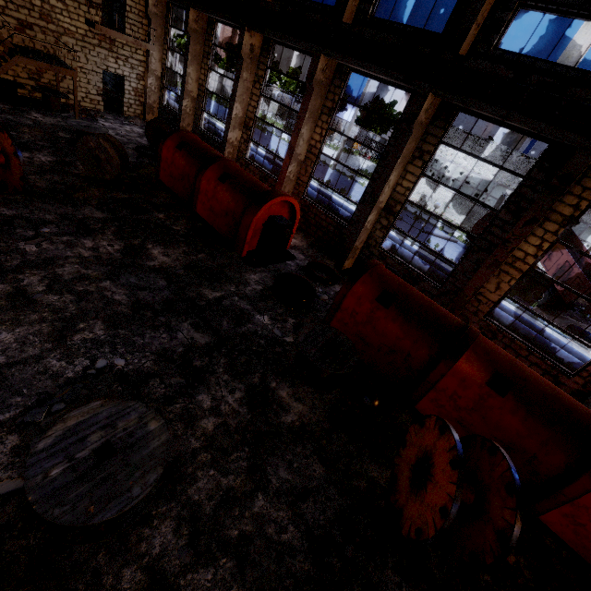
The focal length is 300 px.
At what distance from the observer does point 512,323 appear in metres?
12.3

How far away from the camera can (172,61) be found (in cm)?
3838

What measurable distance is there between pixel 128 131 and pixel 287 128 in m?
32.8

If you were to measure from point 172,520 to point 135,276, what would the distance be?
5.87 metres

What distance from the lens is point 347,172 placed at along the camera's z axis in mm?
34781

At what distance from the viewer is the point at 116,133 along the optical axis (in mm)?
16156

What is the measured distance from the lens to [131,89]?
1872 centimetres

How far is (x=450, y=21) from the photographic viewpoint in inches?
350

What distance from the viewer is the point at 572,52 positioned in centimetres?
3559

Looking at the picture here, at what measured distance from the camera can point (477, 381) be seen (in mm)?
6445

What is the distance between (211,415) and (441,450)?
402cm

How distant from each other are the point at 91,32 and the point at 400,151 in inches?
725

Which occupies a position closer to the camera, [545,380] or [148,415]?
[148,415]

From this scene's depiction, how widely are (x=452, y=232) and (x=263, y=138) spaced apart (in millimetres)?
22410

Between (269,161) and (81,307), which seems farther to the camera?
(269,161)

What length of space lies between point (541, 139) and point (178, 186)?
12277mm

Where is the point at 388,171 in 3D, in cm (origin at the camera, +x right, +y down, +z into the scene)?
(323, -432, 1028)

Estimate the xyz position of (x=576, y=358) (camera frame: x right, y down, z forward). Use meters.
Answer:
(10.88, 2.45, 11.43)

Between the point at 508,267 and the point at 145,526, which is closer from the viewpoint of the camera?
the point at 145,526

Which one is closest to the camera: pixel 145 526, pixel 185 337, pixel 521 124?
pixel 145 526

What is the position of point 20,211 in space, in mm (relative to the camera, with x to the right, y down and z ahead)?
(-7590, -2309, 8164)

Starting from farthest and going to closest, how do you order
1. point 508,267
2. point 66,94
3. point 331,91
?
point 66,94, point 331,91, point 508,267

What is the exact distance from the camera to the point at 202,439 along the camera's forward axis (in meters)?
5.12
